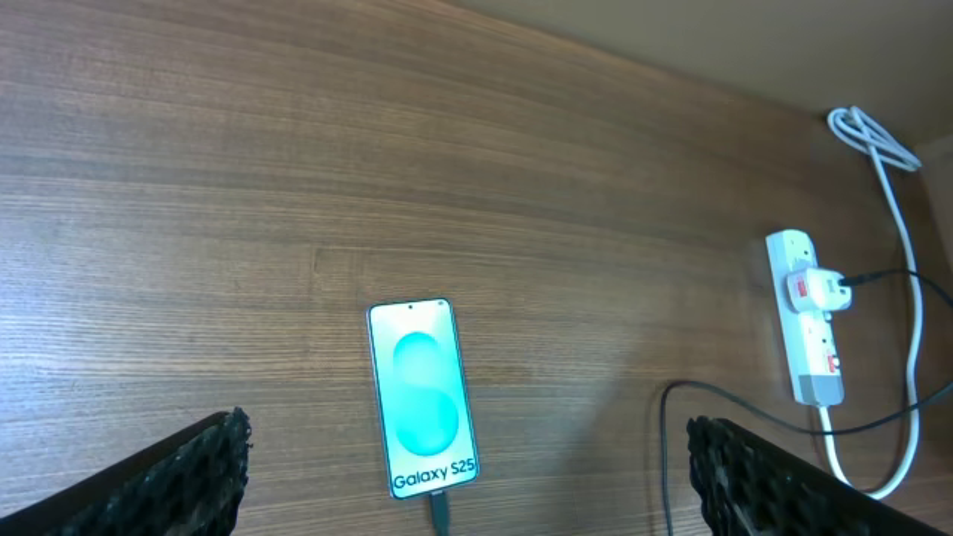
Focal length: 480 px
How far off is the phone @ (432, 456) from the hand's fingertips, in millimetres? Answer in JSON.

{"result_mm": 291}

